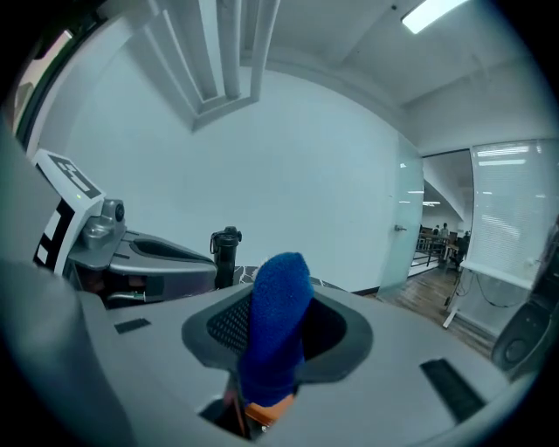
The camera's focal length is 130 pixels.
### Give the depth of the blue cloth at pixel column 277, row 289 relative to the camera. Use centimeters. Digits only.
7.9

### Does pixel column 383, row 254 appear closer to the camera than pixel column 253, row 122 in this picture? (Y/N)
N

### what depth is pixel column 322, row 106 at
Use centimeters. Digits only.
111.9

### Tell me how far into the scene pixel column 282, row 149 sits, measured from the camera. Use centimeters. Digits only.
109.2

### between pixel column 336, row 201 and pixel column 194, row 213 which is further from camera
pixel column 336, row 201

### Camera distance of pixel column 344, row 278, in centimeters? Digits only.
138.3

